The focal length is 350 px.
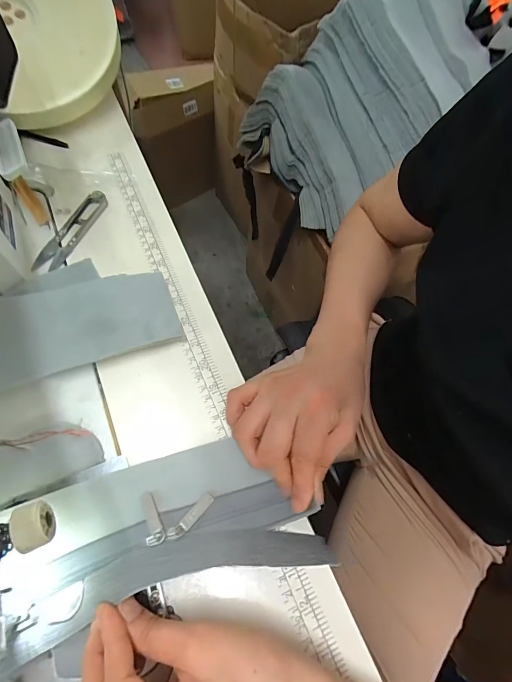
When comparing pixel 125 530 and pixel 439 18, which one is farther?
pixel 439 18

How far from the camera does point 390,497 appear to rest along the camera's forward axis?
47.0 centimetres

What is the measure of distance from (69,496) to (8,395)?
0.337ft

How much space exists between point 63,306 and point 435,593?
0.514 m

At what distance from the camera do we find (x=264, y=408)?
0.268 m

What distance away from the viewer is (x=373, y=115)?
62.9 cm

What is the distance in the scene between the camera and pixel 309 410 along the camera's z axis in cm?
25.2

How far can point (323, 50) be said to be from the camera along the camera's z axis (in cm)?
67.9

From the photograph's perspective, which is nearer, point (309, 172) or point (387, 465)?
point (387, 465)

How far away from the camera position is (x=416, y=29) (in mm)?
551

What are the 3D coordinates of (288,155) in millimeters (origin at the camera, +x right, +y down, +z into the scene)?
(65, -372, 695)

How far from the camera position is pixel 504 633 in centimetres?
56.6

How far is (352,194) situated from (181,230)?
26.34 inches

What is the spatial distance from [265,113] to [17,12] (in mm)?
425

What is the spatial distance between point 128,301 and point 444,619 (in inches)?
19.56

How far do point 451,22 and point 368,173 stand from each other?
24.6 cm

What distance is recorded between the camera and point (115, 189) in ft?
1.352

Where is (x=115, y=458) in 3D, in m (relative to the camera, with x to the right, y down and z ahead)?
(-0.115, 0.096, 0.283)

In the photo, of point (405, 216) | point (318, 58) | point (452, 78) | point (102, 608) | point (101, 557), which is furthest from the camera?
point (318, 58)

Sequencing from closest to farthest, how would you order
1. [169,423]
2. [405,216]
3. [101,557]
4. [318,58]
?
[101,557]
[169,423]
[405,216]
[318,58]

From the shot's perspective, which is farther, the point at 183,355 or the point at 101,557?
the point at 183,355

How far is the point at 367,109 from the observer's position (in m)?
0.628

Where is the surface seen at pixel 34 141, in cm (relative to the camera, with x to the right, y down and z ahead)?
(-27.3, -24.5, 42.6)
